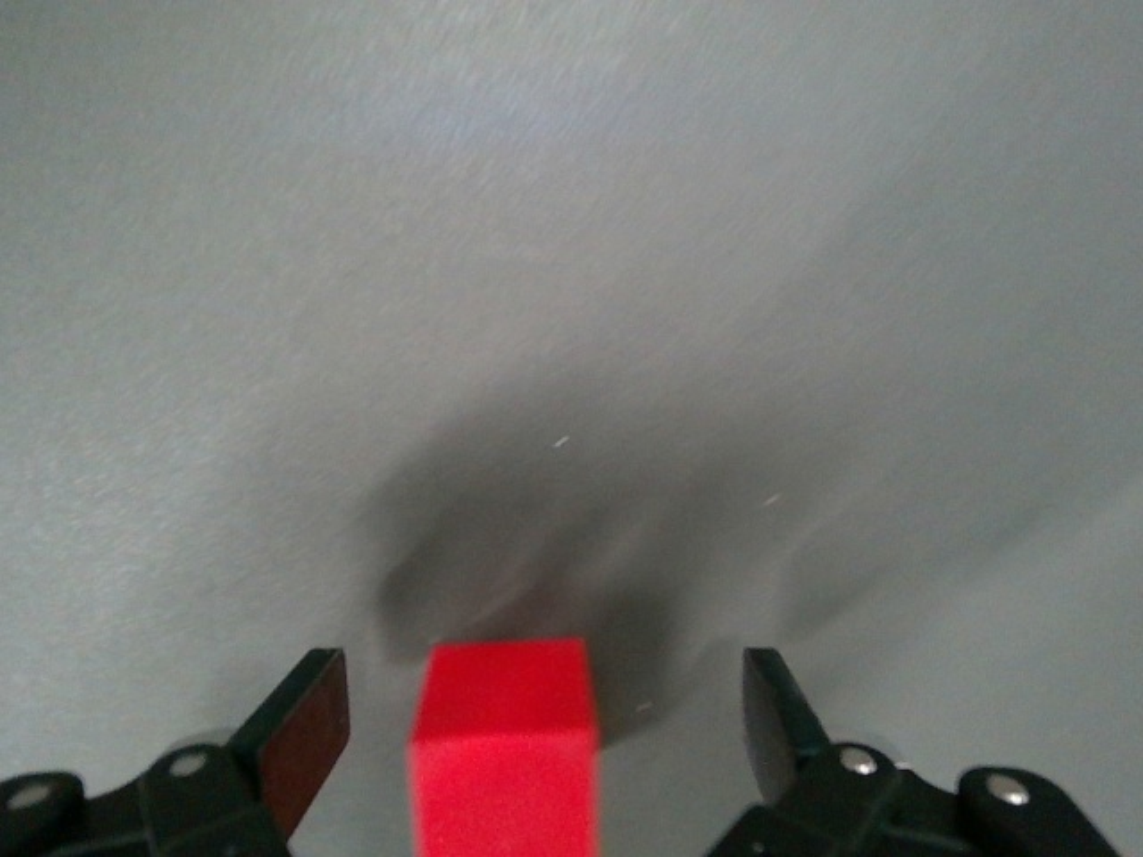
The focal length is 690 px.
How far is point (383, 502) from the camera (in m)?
0.15
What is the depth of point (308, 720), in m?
0.13
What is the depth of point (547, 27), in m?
0.13
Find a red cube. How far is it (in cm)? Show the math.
Pixel: (506, 732)
Edges: (409, 748), (597, 748)
Apparent size = 597 - 409 = 188 px
Physical size: about 3.3 cm
Distance from the camera = focal length * physical size / apparent size = 690 * 3.3 / 188 = 12.1 cm
